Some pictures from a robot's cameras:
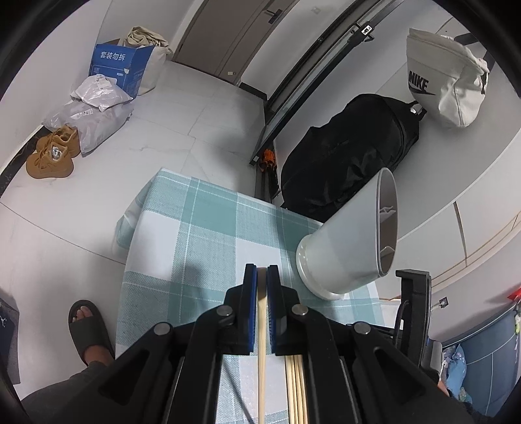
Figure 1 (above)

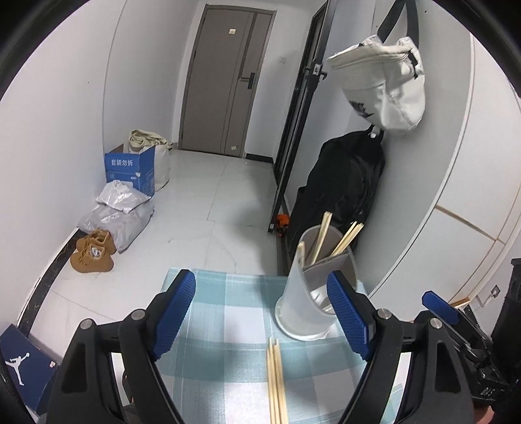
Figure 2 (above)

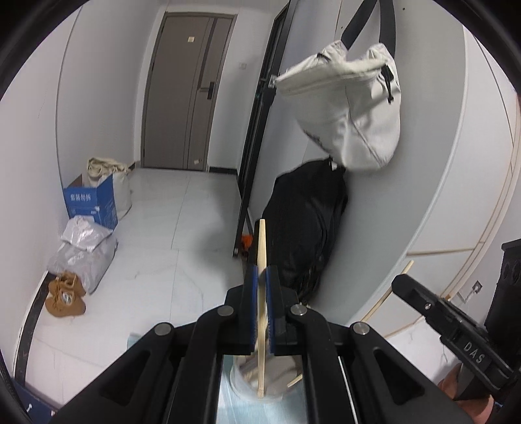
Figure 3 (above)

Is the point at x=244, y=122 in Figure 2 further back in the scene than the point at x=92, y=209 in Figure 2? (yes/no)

Yes

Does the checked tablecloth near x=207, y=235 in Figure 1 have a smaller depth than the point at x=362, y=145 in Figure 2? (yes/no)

Yes

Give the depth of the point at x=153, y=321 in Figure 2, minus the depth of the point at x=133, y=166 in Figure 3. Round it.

-77 inches

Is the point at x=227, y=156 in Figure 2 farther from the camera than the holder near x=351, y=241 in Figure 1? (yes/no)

Yes

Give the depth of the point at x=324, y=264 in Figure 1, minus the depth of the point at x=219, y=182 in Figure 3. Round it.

-76 inches

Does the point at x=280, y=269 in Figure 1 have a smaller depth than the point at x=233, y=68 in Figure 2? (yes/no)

Yes

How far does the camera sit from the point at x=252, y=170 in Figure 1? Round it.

44 inches

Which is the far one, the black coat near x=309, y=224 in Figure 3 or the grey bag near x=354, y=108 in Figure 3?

The black coat

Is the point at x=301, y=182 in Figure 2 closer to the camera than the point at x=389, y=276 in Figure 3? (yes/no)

No

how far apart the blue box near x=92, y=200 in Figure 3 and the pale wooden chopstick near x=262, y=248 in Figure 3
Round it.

48 inches

